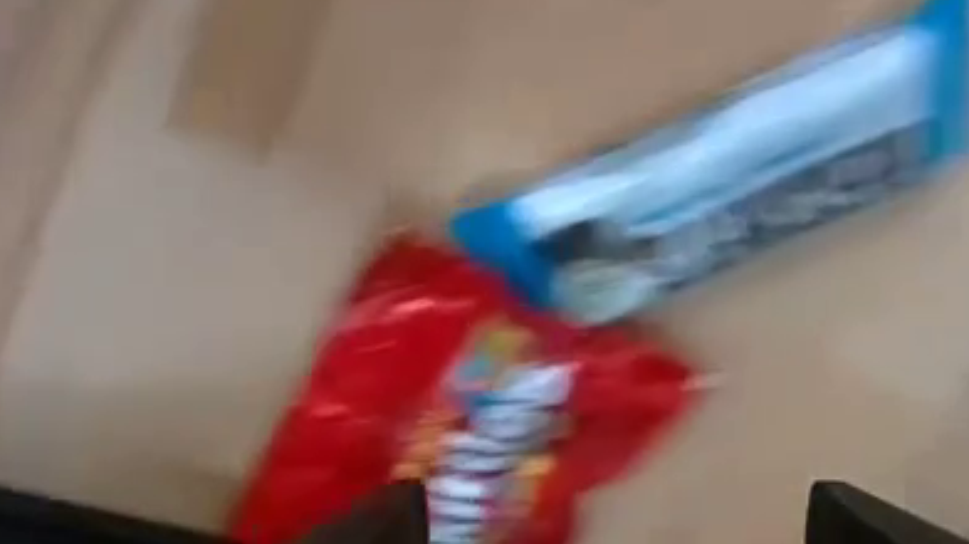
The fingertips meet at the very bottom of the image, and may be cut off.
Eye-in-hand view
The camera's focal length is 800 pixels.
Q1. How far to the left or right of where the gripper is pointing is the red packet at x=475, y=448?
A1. Just about 1.0 inches left.

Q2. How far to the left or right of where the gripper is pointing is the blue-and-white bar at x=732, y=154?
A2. Just about 0.8 inches right.

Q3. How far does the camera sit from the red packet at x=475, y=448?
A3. Depth: 6.3 inches.

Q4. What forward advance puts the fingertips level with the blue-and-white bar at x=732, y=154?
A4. 1.6 inches more.

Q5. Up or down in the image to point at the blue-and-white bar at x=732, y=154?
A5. Up, toward the blue-and-white bar at x=732, y=154.

